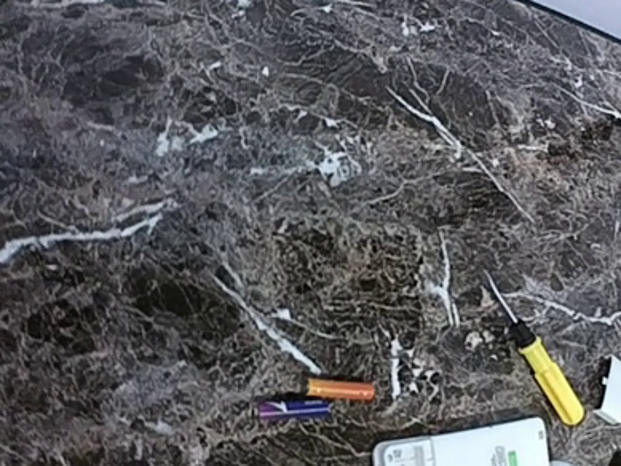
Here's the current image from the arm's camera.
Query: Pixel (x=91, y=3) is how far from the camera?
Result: 34.0 cm
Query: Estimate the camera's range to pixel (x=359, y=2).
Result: 44.7 cm
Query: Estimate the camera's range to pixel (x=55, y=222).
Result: 28.8 cm
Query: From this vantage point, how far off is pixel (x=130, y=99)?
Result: 33.1 cm
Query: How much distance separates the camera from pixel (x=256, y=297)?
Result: 32.4 cm
